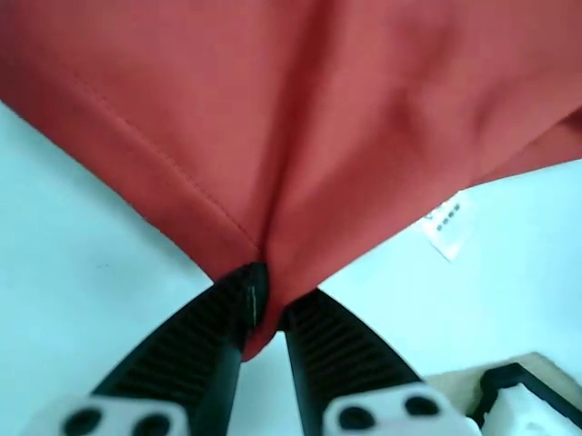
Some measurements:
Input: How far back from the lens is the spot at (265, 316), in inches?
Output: approximately 4.9 inches
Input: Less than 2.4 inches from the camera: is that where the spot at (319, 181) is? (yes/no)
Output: no
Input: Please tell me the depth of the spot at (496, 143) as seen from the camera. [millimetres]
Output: approximately 137 millimetres
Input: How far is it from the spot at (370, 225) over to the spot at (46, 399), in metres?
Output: approximately 0.158 metres
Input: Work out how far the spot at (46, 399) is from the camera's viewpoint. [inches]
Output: approximately 7.1 inches
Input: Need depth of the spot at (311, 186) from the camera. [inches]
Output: approximately 5.4 inches
